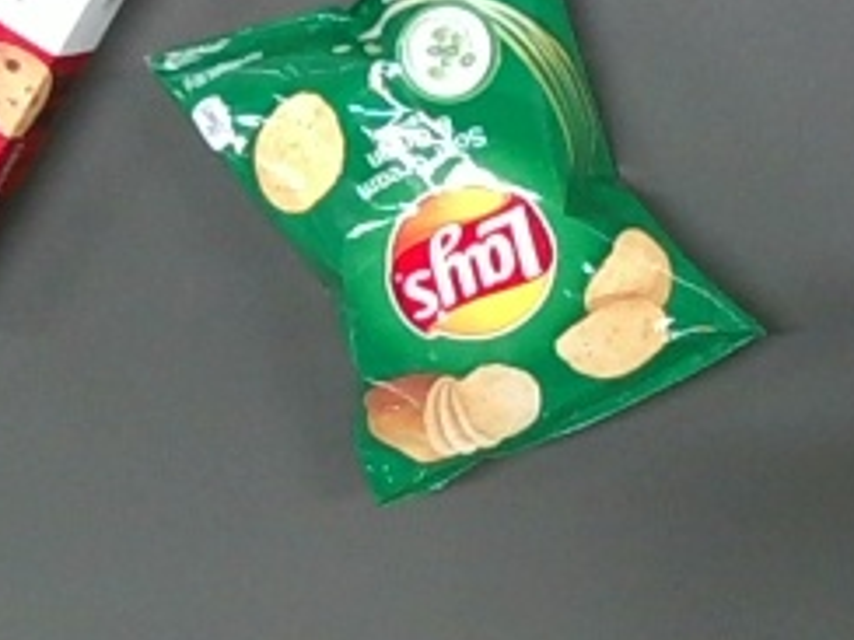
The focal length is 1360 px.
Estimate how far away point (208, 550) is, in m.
0.577
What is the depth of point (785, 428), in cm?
56.7
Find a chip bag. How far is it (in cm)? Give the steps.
Pixel: (414, 127)
Edges: (356, 4), (577, 429)
Size in pixels = √((577 − 356)² + (429 − 4)²) = 479 px
True size ≈ 18.3 cm
Distance = focal length × true size ÷ size in pixels = 1360 × 18.3 ÷ 479 = 52.0 cm
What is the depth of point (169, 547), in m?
0.576
